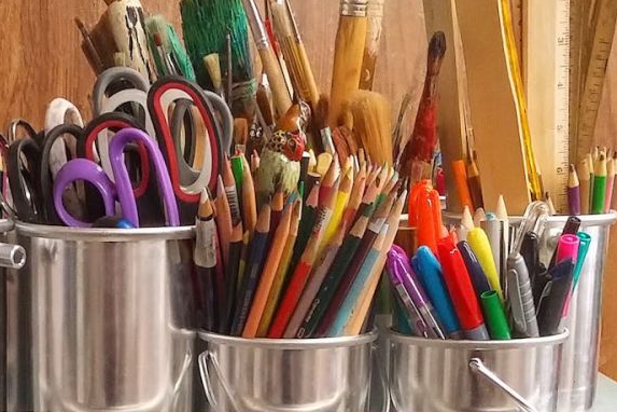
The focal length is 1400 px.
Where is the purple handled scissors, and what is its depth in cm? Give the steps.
Location: (117, 180)
Endpoints: (53, 188), (168, 175)
Size in the image = √((168 - 53)² + (188 - 175)²) = 116 px
Physical size ≈ 6.7 cm
Distance from the camera = focal length · physical size / size in the image = 1400 · 6.7 / 116 = 80.9 cm
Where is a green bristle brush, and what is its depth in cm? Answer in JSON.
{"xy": [213, 36], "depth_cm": 90.6}
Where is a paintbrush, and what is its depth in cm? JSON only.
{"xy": [256, 27], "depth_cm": 89.8}
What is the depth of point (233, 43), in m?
0.897
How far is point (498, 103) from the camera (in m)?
0.865
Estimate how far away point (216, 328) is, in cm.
83.8
